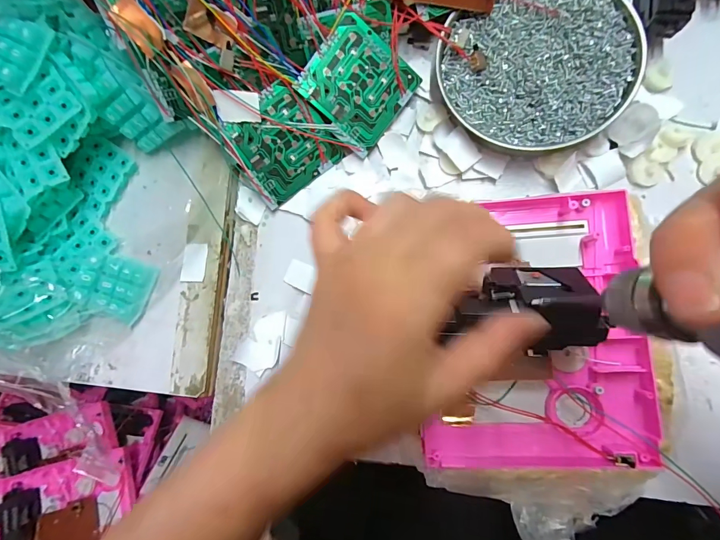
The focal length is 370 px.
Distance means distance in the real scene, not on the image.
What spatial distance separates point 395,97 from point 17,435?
0.700 m

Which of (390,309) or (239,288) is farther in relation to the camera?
(239,288)

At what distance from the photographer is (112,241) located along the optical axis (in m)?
0.308

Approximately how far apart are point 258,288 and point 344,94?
0.164m

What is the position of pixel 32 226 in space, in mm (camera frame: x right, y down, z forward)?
(-257, -34, 292)

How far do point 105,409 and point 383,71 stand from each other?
576mm

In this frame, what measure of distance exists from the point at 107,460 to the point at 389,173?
0.557m

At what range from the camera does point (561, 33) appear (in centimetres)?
27.3

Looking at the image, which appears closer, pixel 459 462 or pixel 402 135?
pixel 459 462

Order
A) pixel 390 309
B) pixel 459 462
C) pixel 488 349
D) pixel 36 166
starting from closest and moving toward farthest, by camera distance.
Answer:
pixel 390 309 → pixel 488 349 → pixel 459 462 → pixel 36 166

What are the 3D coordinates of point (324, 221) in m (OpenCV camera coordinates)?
(-0.018, -0.025, 0.192)

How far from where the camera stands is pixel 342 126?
28.5 cm

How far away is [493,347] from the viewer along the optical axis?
0.542 feet

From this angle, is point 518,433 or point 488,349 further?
point 518,433

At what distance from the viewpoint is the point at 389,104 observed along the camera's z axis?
285mm

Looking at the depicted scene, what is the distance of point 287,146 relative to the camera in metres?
0.290

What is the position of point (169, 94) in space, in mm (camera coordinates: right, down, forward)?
(-134, -124, 264)

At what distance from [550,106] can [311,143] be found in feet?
0.589

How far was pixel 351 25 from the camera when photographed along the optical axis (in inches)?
10.57

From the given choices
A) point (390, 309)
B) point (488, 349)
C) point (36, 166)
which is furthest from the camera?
point (36, 166)

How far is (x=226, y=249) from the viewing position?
304 millimetres

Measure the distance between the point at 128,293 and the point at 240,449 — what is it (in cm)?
18.3

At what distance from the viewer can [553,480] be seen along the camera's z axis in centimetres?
22.4
